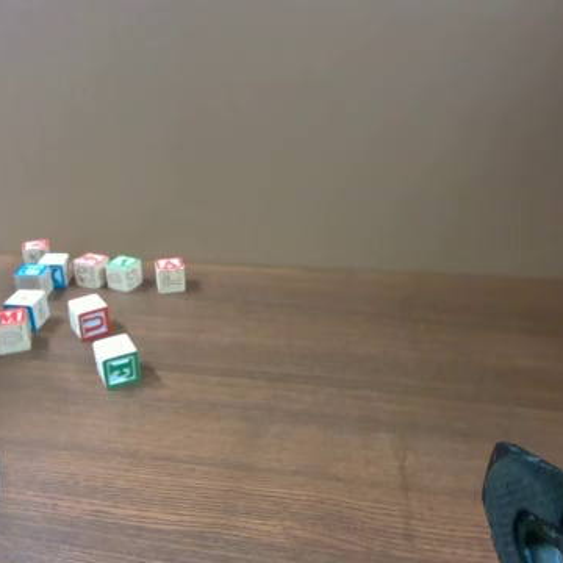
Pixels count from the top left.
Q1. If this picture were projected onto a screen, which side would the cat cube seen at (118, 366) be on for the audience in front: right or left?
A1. Left.

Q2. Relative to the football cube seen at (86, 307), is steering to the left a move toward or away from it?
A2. Toward.

